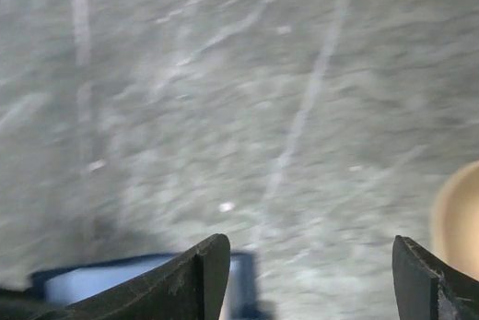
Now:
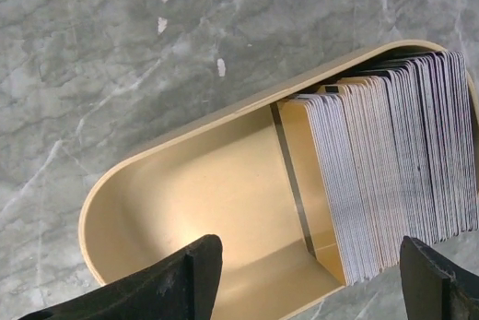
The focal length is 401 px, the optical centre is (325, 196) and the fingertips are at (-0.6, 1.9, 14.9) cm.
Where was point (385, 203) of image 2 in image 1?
out of view
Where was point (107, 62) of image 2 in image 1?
[475, 100]
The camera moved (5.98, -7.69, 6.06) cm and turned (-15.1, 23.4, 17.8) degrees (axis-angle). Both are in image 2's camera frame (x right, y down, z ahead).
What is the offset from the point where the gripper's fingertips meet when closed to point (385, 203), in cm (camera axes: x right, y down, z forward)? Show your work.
Match in image 1: out of view, so can't triangulate
Depth ≈ 17.6 cm
Right of the camera = (x − centre x) × depth / focal length = (385 − 325) × 17.6 / 401 = 2.6 cm
Down from the camera = (y − centre y) × depth / focal length = (203 − 196) × 17.6 / 401 = 0.3 cm
From the fingertips = (right, down, depth) − fingertips = (2.6, 0.3, 17.6) − (-0.6, 1.9, 14.9) = (3.2, -1.6, 2.7) cm
Would the fingertips close on that exact spot? no
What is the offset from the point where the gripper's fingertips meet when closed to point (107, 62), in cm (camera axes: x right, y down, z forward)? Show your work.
Match in image 1: (475, 100)
Lens distortion: small
Corrected for the turn = (475, 100) rotated by (15.1, -23.4, -17.8) degrees = (258, -33)
Disparity in x = 258 − 107 = 151 px
Pixels from centre = 258 − 325 = -67 px
Depth = (focal length × move right − pixels from centre × move ahead) / disparity = (401 × 5.98 − (-67) × 6.06) / 151 = (2397.98 − (-406.02)) / 151 = 2804 / 151 = 18.6 cm
Right of the camera = (x − centre x) × depth / focal length = (107 − 325) × 18.6 / 401 = -10.1 cm
Down from the camera = (y − centre y) × depth / focal length = (62 − 196) × 18.6 / 401 = -6.2 cm
From the fingertips = (right, down, depth) − fingertips = (-10.1, -6.2, 18.6) − (-0.6, 1.9, 14.9) = (-9.5, -8.1, 3.7) cm
Would the fingertips close on that exact spot? no
